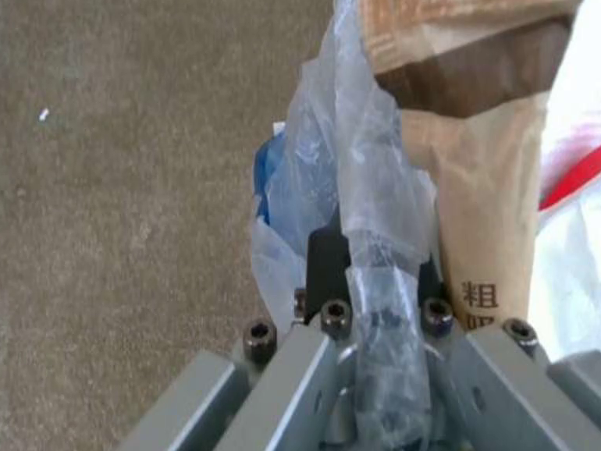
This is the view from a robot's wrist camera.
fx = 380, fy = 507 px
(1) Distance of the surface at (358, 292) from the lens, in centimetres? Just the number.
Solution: 10.5
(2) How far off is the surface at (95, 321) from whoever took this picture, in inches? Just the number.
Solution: 15.0
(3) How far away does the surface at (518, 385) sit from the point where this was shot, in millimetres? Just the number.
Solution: 72
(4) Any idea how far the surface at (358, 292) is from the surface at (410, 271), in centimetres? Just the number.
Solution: 1.7
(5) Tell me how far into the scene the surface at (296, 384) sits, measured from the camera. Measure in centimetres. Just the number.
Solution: 7.8
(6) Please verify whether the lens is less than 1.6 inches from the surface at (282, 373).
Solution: no
